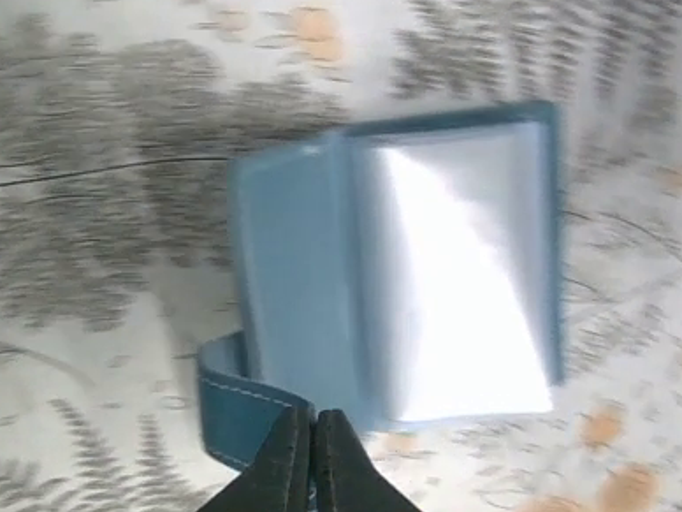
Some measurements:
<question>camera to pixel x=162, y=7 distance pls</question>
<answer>About 21.9 centimetres</answer>
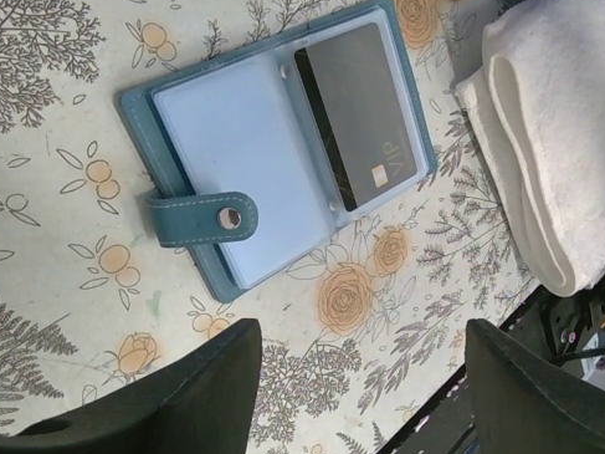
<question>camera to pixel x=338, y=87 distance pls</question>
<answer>About 27.3 centimetres</answer>
